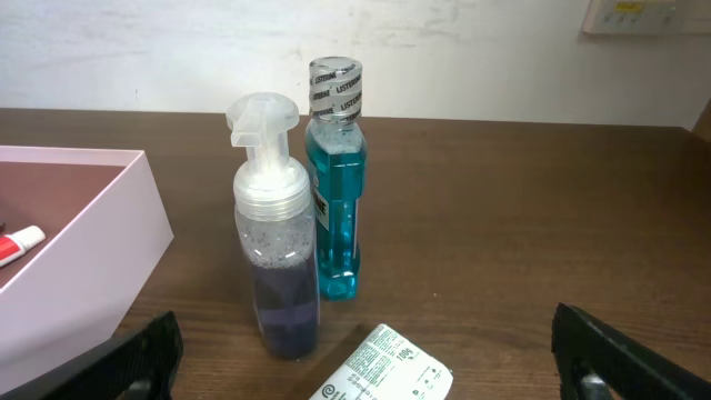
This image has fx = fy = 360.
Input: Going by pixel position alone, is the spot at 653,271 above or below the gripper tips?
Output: Above.
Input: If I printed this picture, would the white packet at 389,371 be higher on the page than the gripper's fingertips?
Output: No.
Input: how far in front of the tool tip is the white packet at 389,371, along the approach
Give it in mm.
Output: Approximately 76 millimeters.
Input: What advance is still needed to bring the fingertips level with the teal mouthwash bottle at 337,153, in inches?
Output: Approximately 5.2 inches.
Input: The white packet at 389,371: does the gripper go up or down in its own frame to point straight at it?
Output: Down.
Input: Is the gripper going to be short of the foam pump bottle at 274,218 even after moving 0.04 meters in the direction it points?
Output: Yes.
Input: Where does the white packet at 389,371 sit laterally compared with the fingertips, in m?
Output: Right by 0.021 meters.
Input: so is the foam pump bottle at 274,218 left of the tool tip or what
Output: Yes.
